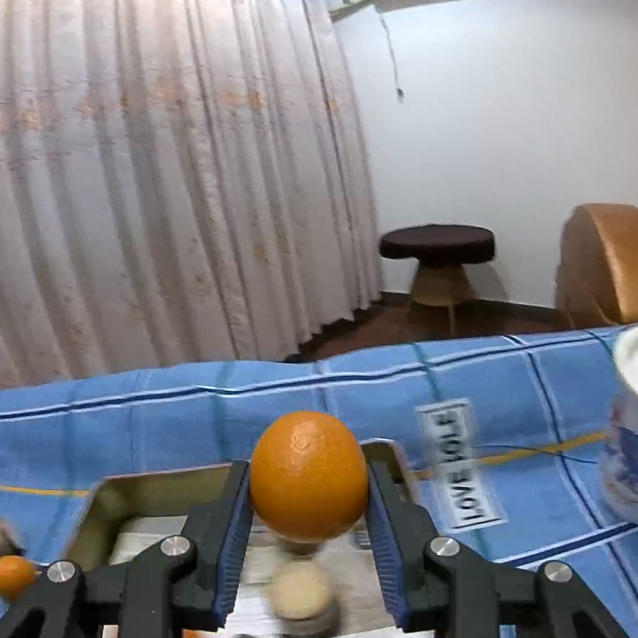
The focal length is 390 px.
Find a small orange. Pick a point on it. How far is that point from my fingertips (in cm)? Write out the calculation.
Where the fingertips would meet: pixel (308, 478), depth ≈ 12.9 cm
Small orange: pixel (309, 468), depth ≈ 10.2 cm
Ahead = object depth - fingertip depth = 10.2 - 12.9 = -2.7 cm
Right of the fingertips ≈ 0.0 cm
Down from the fingertips ≈ -1.1 cm
Total distance = √(ahead² + right² + down²) = √((-2.7)² + 0.0² + (-1.1)²) = 2.9 cm
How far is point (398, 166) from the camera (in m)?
2.08
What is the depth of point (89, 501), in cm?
21.1
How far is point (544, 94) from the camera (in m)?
1.40
